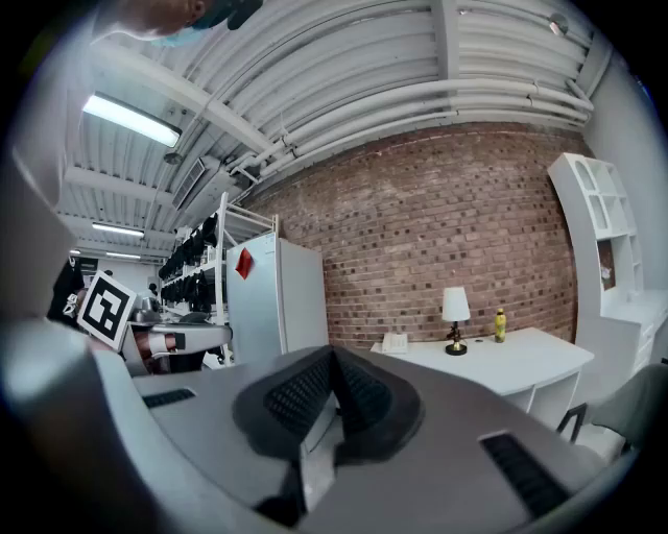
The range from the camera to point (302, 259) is 106.2 centimeters.
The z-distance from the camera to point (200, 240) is 117.0 centimeters.
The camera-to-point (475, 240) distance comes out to 93.2 centimeters.
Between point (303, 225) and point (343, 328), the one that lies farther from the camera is point (303, 225).
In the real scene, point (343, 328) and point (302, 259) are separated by 66.6 centimeters, point to point.
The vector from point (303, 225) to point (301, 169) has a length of 74.3 centimeters.
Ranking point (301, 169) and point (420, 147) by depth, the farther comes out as point (301, 169).
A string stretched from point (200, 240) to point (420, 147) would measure 216.1 centimeters.
